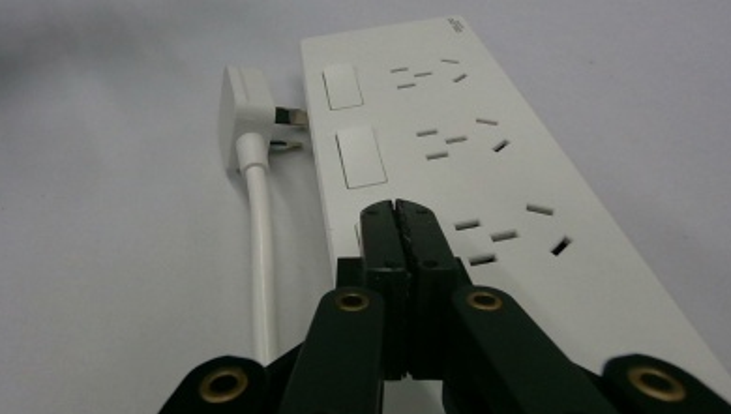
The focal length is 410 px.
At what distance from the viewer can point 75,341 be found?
132 mm

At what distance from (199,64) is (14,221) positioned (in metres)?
0.13

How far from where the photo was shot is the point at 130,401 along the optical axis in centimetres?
11.9

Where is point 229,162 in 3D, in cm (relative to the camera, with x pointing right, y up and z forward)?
(-5.7, 1.9, 16.9)

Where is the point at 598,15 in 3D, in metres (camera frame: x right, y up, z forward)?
(0.140, 0.115, 0.246)

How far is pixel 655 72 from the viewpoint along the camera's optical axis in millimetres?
207

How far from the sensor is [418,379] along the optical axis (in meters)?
0.08

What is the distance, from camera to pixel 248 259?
5.89 inches

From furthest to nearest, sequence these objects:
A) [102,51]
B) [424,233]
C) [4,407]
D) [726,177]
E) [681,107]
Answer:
[102,51] → [681,107] → [726,177] → [4,407] → [424,233]

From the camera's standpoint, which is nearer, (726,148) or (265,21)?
(726,148)

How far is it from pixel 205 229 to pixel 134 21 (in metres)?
0.21

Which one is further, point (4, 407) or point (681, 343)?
point (4, 407)

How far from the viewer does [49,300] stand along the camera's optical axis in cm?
14.3

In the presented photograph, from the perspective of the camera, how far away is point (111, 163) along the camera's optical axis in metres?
0.19

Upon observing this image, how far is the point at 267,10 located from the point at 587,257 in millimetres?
261

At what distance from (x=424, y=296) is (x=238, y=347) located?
79mm

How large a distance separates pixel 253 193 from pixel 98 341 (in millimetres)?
70

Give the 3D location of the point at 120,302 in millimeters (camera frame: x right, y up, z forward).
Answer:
(-86, -34, 141)

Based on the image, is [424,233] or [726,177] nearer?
[424,233]

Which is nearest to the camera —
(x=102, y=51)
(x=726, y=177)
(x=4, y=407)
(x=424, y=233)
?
(x=424, y=233)

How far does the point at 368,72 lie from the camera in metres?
0.18

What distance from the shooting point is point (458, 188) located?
0.436 ft
